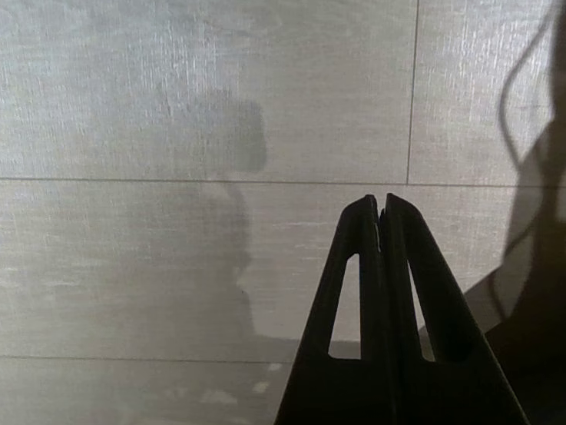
(1) How far is the spot at pixel x=521, y=279 from me, looking through this camera (centimetres)? Digits only.
Solution: 46.6
(2) What distance is the spot at pixel x=501, y=248 from the camera at (centimetres)? Digits only.
Solution: 45.9
(3) Which of the spot at pixel x=484, y=18 and the spot at pixel x=180, y=308 is the camera farther from?
Solution: spot at pixel x=180, y=308
(4) distance from camera to the spot at pixel x=124, y=321 (centimetres)? Digits only.
Solution: 52.9
